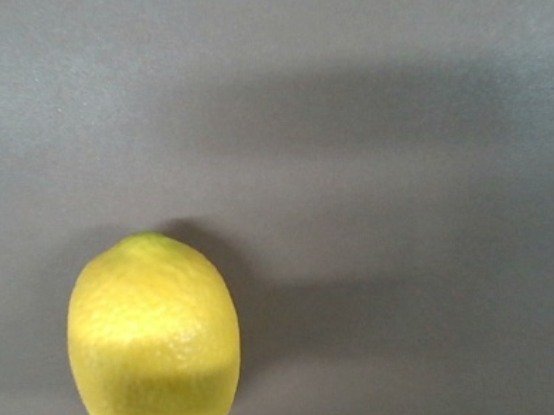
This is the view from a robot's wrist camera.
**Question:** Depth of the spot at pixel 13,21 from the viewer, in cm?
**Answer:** Estimated at 21.3 cm.

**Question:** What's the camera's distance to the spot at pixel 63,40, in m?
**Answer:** Maybe 0.215 m.

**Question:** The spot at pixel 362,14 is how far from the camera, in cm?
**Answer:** About 22.2 cm from the camera.

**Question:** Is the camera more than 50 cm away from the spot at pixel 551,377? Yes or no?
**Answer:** No.

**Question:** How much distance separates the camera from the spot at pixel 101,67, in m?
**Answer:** The spot at pixel 101,67 sits about 0.218 m away.

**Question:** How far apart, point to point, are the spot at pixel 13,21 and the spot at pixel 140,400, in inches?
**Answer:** Roughly 6.1 in in a straight line.

